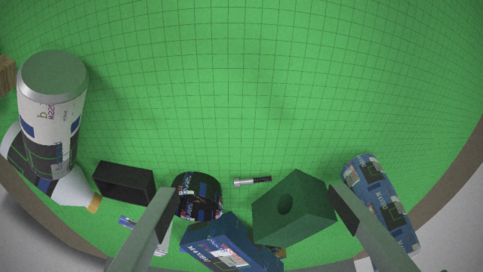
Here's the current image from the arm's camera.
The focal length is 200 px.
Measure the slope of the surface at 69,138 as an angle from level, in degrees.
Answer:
75 deg.
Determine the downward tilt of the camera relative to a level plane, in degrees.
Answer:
50 deg.
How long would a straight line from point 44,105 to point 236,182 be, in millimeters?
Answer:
195 millimetres.
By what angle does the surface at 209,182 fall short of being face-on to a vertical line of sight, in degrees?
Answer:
83 deg.
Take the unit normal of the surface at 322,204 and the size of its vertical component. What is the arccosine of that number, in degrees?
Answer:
90 deg.
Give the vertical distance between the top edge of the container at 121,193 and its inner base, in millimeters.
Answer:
25 millimetres.
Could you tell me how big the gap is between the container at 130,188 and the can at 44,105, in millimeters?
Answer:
25 millimetres.
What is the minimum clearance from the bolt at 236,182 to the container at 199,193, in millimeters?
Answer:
16 millimetres.
